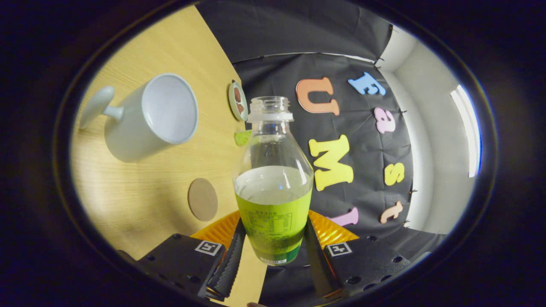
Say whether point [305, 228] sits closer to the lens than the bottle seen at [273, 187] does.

No.

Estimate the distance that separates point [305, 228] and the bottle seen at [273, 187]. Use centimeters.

About 7.1 centimeters.

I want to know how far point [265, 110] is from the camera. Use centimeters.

About 9.4 centimeters.

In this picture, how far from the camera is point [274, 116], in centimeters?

About 9.3 centimeters.

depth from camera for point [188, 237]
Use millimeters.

About 64 millimeters.

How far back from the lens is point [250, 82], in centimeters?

About 76.1 centimeters.

